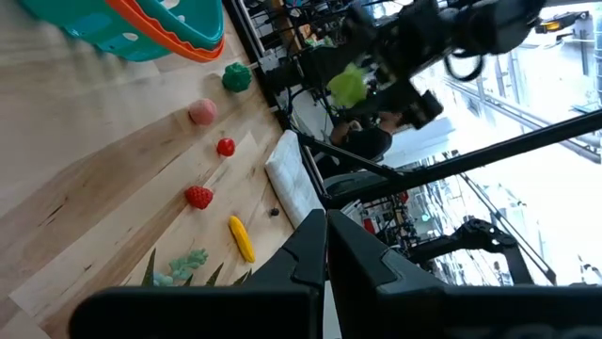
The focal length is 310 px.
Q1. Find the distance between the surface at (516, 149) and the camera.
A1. 73.6 centimetres

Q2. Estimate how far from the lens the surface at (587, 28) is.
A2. 273.2 centimetres

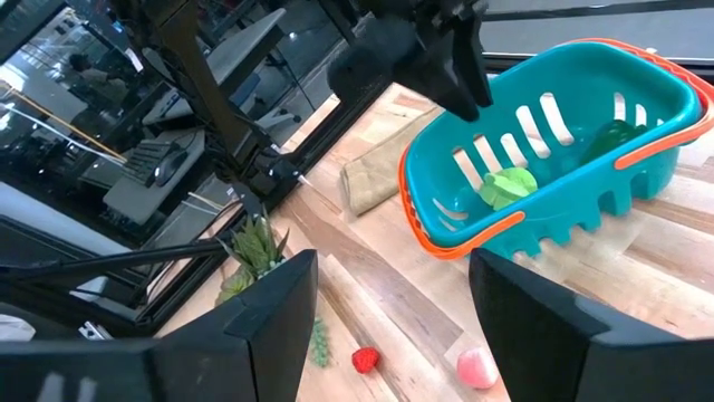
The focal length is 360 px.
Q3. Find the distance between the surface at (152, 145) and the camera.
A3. 122.5 centimetres

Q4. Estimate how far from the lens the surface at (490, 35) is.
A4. 232.4 centimetres

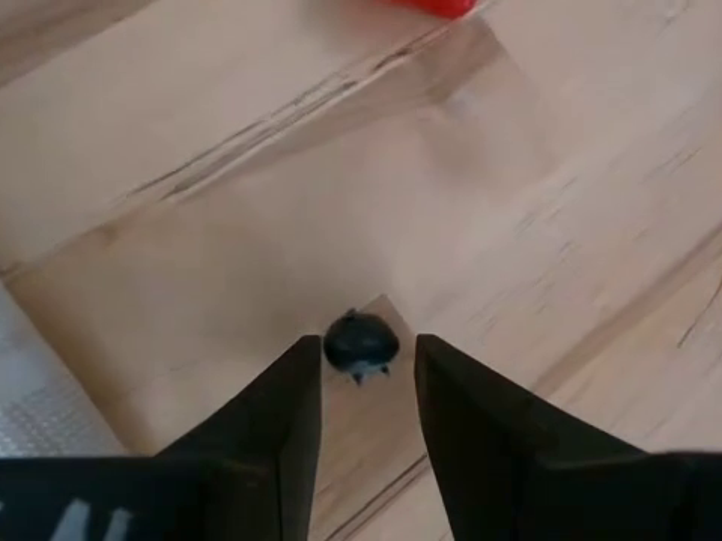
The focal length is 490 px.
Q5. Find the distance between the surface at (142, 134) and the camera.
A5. 10.8 centimetres

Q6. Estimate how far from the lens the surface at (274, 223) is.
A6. 11.2 centimetres

